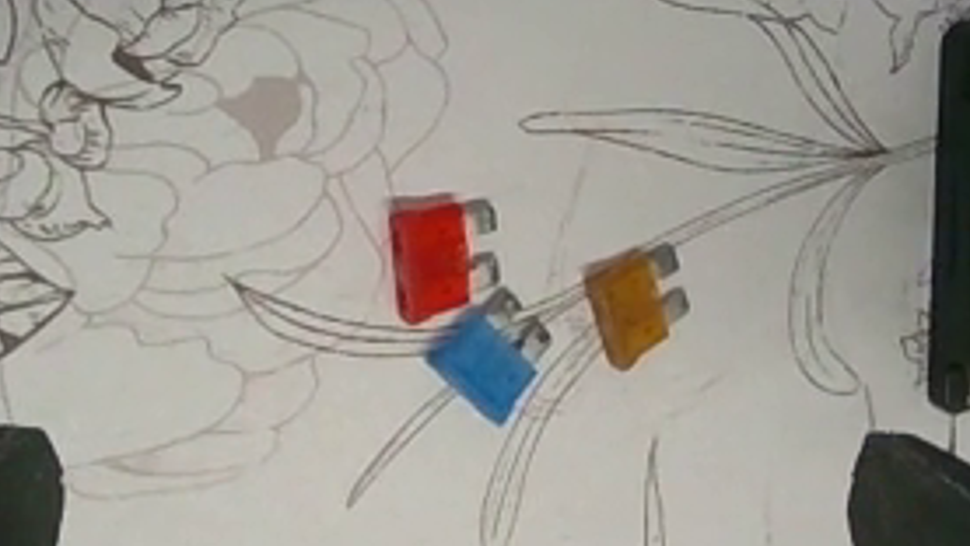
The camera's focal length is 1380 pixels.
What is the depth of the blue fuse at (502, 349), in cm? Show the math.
True span ~ 1.9 cm
Edges: (460, 392), (532, 320)
Span in the image = sqrt((532 - 460)**2 + (392 - 320)**2) = 102 px
Distance from the camera = focal length * true span / span in the image = 1380 * 1.9 / 102 = 25.7 cm
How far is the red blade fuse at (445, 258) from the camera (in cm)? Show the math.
True span ~ 1.9 cm
Edges: (439, 197), (450, 308)
Span in the image = sqrt((450 - 439)**2 + (308 - 197)**2) = 112 px
Distance from the camera = focal length * true span / span in the image = 1380 * 1.9 / 112 = 23.4 cm
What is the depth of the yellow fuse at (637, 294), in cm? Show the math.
True span ~ 1.9 cm
Edges: (625, 253), (653, 347)
Span in the image = sqrt((653 - 625)**2 + (347 - 253)**2) = 98 px
Distance from the camera = focal length * true span / span in the image = 1380 * 1.9 / 98 = 26.8 cm
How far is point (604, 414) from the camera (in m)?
0.26
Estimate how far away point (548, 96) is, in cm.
23.4
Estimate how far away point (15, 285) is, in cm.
20.3
